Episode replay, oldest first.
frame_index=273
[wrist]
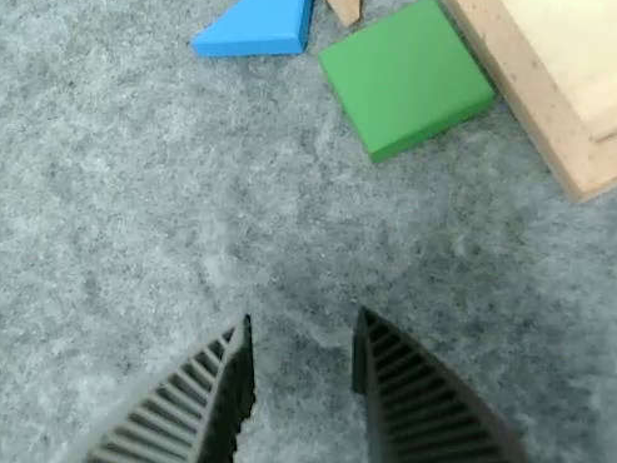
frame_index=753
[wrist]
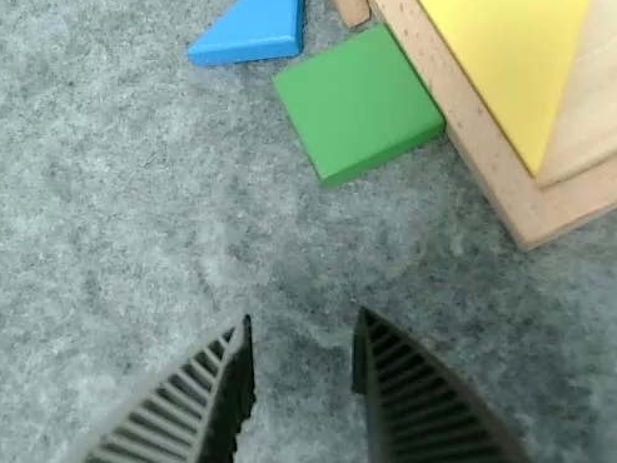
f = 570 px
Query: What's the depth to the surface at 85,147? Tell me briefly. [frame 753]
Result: 171 millimeters, roughly.
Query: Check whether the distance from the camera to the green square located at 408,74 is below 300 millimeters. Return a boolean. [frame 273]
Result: true
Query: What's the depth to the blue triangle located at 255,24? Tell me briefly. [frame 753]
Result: Close to 163 millimeters.
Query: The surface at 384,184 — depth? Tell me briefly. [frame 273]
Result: About 148 millimeters.
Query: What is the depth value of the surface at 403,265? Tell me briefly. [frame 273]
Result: 142 millimeters.
